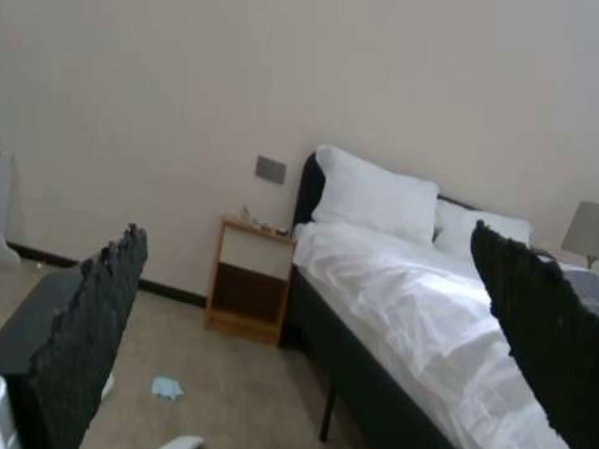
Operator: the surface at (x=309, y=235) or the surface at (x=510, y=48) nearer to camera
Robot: The surface at (x=309, y=235)
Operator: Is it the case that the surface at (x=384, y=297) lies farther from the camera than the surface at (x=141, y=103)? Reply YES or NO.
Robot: NO
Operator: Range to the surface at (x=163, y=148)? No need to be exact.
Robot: 2.2 meters
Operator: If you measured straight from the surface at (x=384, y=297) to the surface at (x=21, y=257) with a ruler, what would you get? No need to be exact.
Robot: 2.0 meters
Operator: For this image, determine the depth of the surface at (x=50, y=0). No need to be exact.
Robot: 2.0 meters
